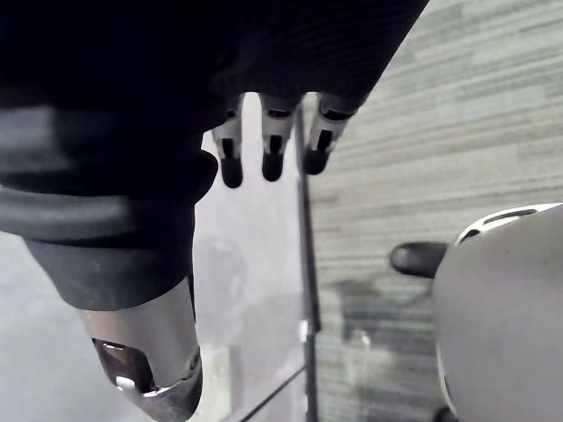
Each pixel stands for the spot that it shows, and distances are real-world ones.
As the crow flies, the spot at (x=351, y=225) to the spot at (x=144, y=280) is 59.1 centimetres.
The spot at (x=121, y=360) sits 7.2 centimetres from the camera.
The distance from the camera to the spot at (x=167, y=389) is 8.5 centimetres.
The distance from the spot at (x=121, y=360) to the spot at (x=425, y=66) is 70.9 centimetres.
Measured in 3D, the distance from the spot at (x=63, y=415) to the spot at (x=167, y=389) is 19.5 centimetres.
